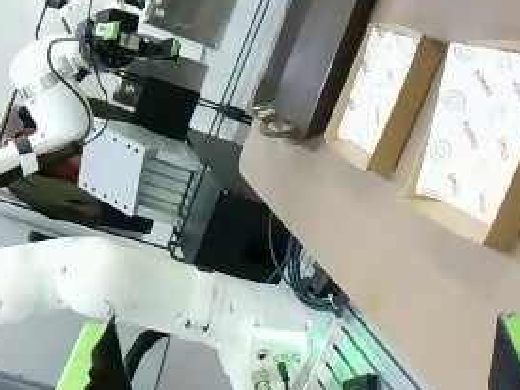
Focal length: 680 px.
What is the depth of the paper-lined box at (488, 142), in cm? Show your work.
True size ≈ 14.8 cm
Opposite edges: (462, 233), (518, 44)
Apparent size = sqrt((518 - 462)^2 + (233 - 44)^2) = 197 px
Depth = focal length * true size / apparent size = 680 * 14.8 / 197 = 51.1 cm
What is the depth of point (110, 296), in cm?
87.5
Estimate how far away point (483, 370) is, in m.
0.448
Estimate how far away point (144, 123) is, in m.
2.643
